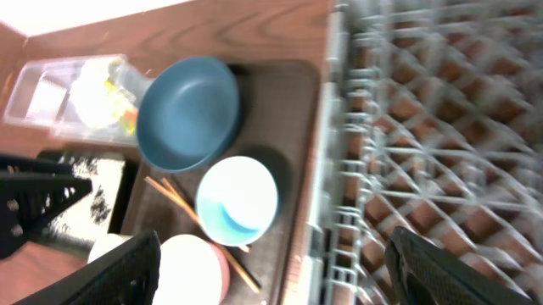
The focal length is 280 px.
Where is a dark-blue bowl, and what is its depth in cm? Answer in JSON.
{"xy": [189, 109], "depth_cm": 50.7}
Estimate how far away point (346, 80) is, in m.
0.369
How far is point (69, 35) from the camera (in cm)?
75.3
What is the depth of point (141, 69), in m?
0.600
